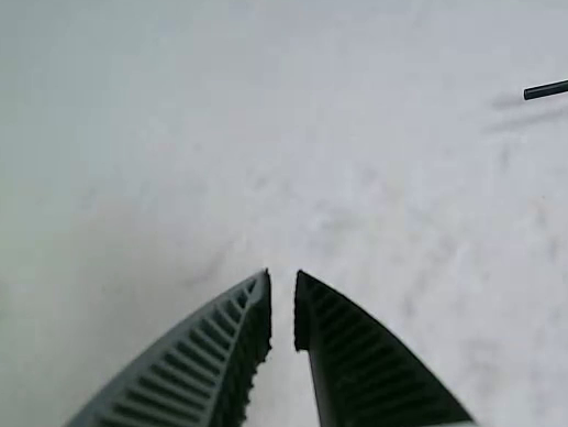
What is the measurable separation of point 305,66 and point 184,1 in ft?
0.288

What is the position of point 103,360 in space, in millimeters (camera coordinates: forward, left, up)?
(193, 68, -55)

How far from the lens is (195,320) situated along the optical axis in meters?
0.108

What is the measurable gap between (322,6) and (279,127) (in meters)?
0.081

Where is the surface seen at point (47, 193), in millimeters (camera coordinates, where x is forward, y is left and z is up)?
(232, 109, 9)

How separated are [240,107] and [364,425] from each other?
183 mm

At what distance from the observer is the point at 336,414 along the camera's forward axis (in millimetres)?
86

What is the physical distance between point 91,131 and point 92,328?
99mm

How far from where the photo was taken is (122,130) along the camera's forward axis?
0.243 metres

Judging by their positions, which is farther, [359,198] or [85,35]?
[85,35]

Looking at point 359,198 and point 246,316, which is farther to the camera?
point 359,198

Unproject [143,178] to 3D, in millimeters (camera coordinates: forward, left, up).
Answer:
(229, 64, 16)

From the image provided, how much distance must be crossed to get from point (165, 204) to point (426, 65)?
0.140 meters

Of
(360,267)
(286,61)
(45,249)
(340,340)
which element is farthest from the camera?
(286,61)

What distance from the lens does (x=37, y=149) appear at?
24.4cm

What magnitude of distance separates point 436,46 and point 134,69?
15.5 cm

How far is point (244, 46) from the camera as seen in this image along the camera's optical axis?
0.847 ft

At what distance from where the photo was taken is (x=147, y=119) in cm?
24.4

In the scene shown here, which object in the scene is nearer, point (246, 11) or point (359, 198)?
point (359, 198)

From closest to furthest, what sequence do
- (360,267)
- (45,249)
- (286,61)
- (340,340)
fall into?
(340,340), (360,267), (45,249), (286,61)

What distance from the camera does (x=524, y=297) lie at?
0.606ft

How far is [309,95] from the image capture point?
239 mm

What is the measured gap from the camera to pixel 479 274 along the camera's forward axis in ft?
0.625
